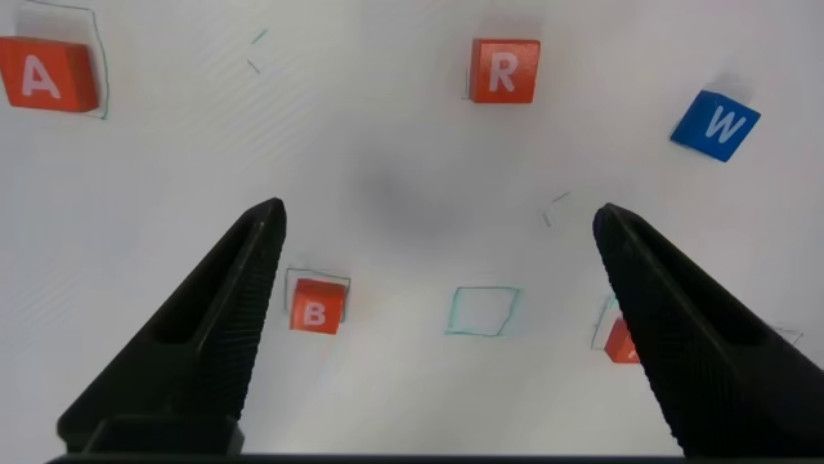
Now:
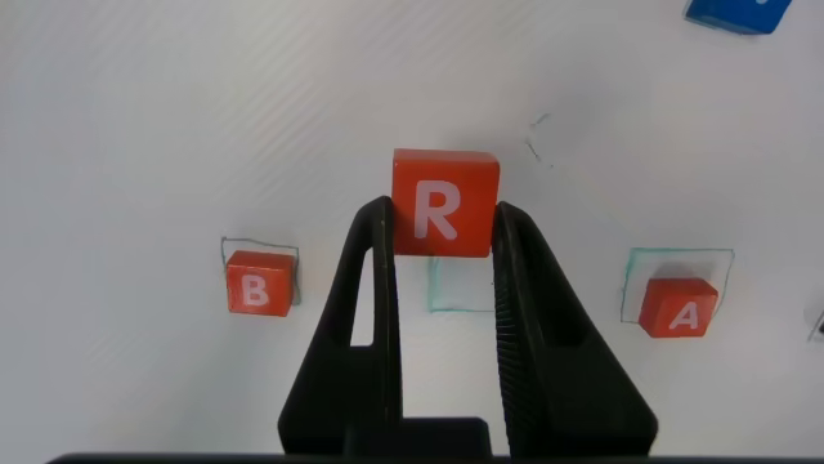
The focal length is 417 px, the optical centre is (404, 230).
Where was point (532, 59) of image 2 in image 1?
[557, 156]
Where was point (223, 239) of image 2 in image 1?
[288, 269]
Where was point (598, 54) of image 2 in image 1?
[604, 157]
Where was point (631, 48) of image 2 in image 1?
[628, 155]
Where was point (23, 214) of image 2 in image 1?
[115, 236]
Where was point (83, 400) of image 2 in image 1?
hidden
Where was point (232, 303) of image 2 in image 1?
[295, 322]
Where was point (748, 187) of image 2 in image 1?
[695, 258]
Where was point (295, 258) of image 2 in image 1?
[346, 287]
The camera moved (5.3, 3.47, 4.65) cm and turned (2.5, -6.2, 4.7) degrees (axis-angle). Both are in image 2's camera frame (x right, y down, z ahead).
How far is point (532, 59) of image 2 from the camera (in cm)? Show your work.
Match in image 1: (557, 156)
Lens distortion: small
Without the rotation = (557, 156) rotated by (-2.5, 6.2, -4.7) degrees = (603, 157)
Disparity in y = 157 - 59 = 98 px
Pixels from centre = 157 - 230 = -73 px
Depth = (focal length * move down - pixels from centre * move ahead) / disparity = (417 * 3.47 - (-73) * 4.65) / 98 = (1446.99 - (-339.45)) / 98 = 1786.44 / 98 = 18.2 cm
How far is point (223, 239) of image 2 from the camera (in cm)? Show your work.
Match in image 1: (288, 269)
Lens distortion: small
Without the rotation = (288, 269) rotated by (-2.5, 6.2, -4.7) degrees = (339, 294)
Disparity in x = 339 - 223 = 116 px
Pixels from centre = 339 - 404 = -65 px
Depth = (focal length * move right - pixels from centre * move ahead) / disparity = (417 * 5.3 - (-65) * 4.65) / 116 = (2210.1 - (-302.25)) / 116 = 2512.35 / 116 = 21.7 cm
